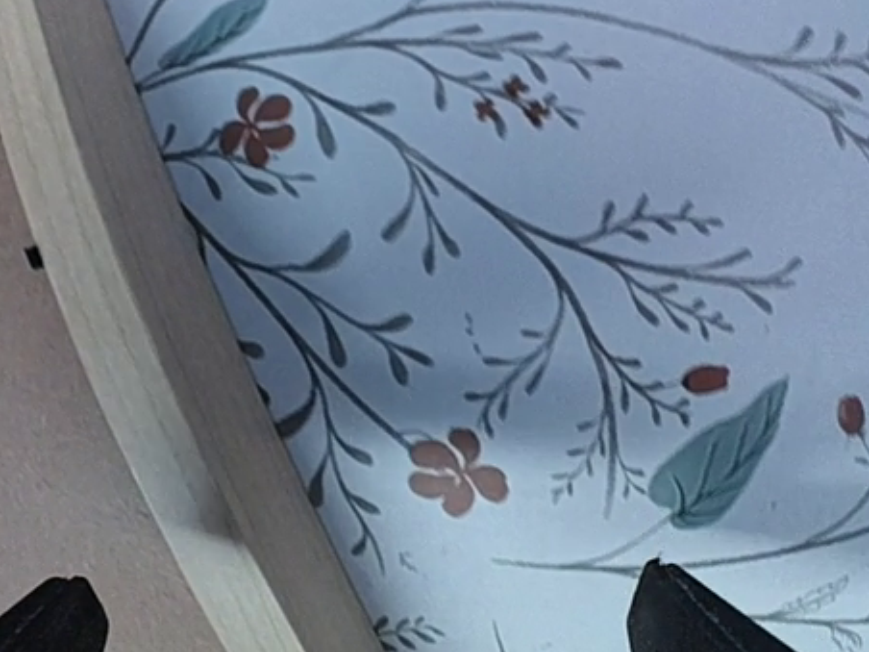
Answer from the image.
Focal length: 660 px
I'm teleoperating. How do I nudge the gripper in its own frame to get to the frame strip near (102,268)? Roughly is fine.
left by 43 millimetres; up by 45 millimetres; forward by 34 millimetres
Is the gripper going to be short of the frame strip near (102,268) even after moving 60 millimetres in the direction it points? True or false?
false
